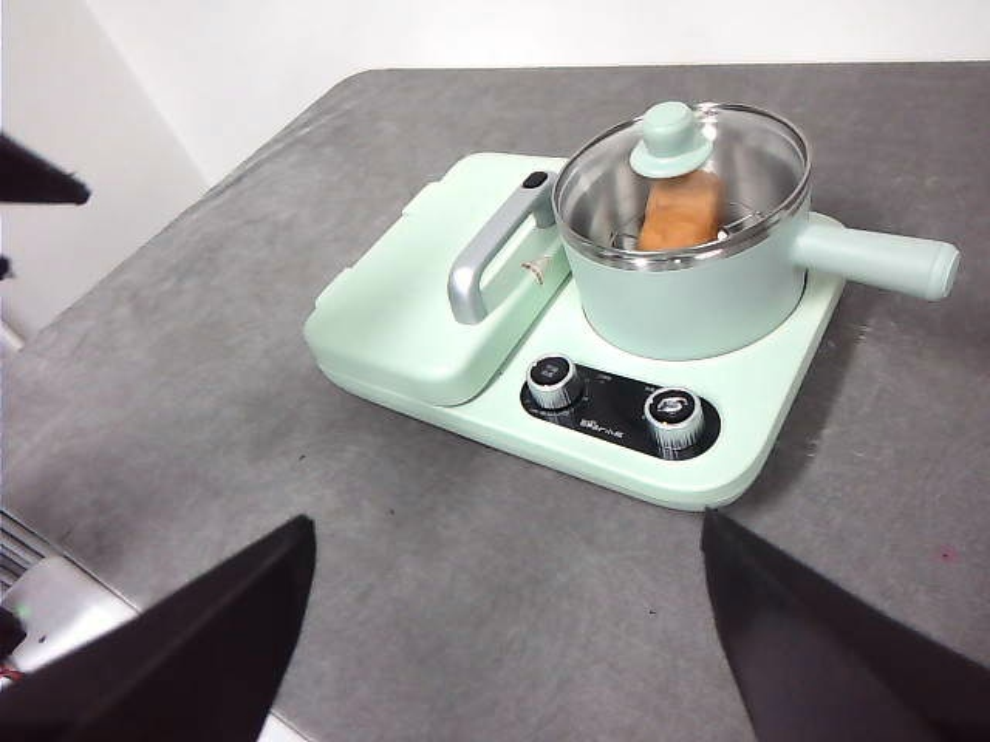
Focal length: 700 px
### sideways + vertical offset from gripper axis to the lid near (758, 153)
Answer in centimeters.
In the end effector's frame, pointing the fingers straight at the lid near (758, 153) calls for a shift of 15.8cm to the right and 3.9cm up.

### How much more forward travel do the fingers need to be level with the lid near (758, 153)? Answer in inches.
14.0in from the fingertips.

